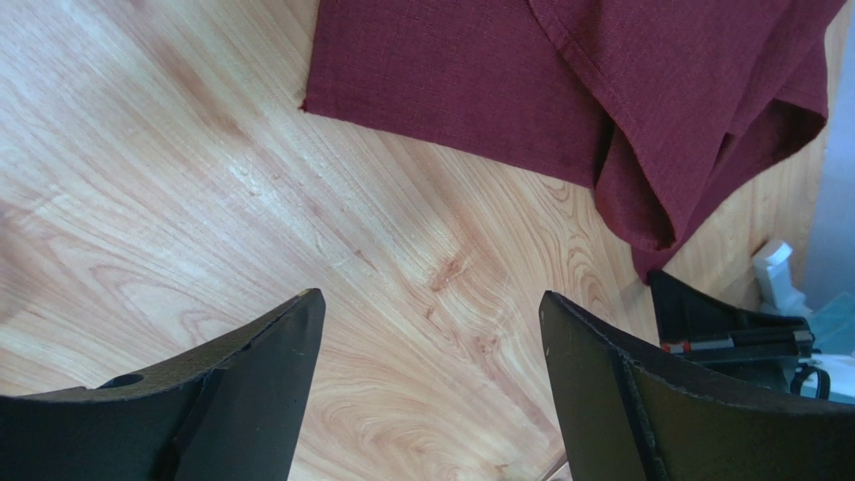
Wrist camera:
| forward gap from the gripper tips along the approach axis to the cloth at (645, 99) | 151 mm |
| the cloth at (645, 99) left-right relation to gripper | right |
